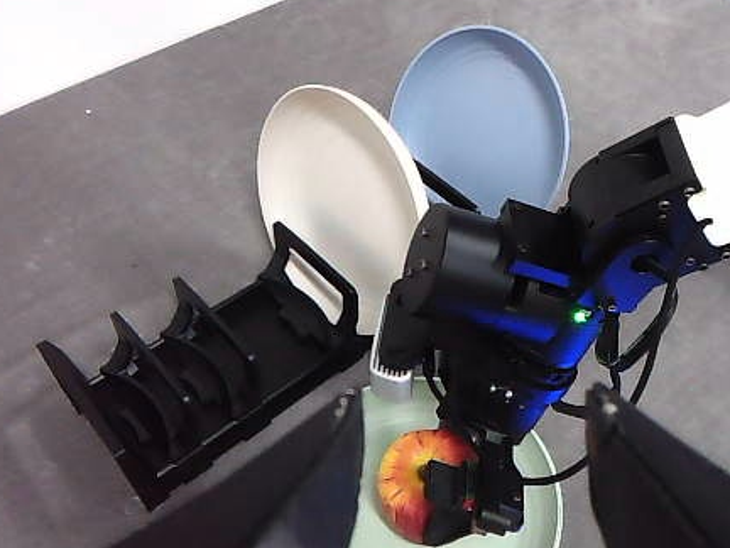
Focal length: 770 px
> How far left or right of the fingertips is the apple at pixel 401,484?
Estimate: 4.7 centimetres to the left.
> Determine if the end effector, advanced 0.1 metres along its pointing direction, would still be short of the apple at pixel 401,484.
yep
